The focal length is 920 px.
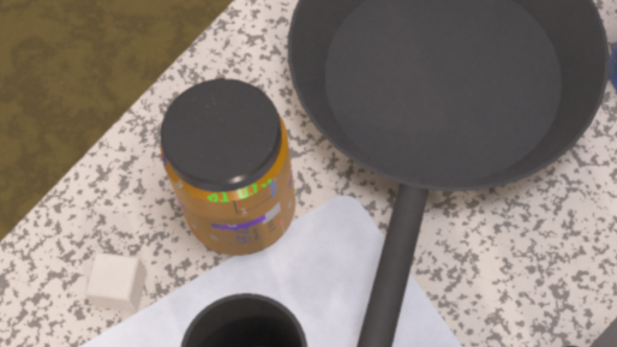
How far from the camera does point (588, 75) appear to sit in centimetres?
68.8

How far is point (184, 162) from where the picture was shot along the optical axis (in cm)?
56.7

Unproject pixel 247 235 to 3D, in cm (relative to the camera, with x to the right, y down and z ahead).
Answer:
(-4.1, 4.3, 63.1)

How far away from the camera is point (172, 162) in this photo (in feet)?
1.865

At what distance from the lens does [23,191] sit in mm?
1553

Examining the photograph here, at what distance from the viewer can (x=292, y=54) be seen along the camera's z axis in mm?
689

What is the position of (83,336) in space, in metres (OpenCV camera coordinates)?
(-0.156, 0.114, 0.648)

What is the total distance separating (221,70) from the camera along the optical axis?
73.8 cm

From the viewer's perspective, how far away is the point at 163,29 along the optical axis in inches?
66.23

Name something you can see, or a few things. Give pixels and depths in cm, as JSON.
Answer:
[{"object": "jar", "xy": [229, 165], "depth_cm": 56.5}, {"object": "block", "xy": [115, 282], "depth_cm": 63.1}]

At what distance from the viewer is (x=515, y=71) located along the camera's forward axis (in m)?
0.723
